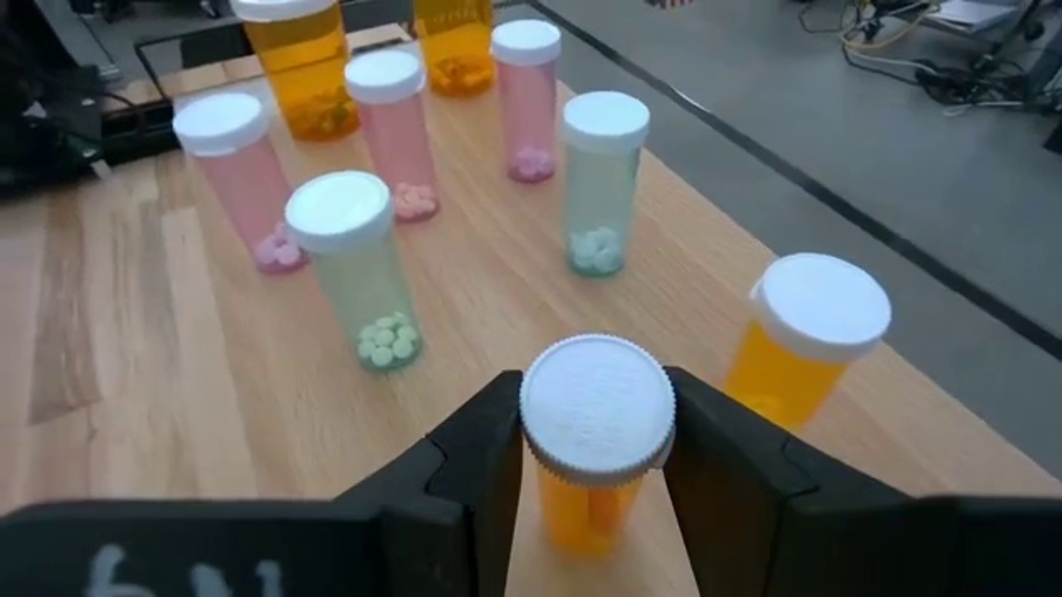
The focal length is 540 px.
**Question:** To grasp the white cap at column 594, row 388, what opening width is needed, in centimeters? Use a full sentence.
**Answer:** The real-world width of the white cap at column 594, row 388 is close to 2.6 centimeters.

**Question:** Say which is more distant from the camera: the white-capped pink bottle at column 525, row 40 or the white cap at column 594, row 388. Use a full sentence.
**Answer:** Given the white-capped pink bottle at column 525, row 40 and the white cap at column 594, row 388, the farther one from the lens is the white-capped pink bottle.

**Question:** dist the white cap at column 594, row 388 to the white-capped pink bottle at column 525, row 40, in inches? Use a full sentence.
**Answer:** The actual distance between the white cap at column 594, row 388 and the white-capped pink bottle at column 525, row 40 is close to 6.1 inches.

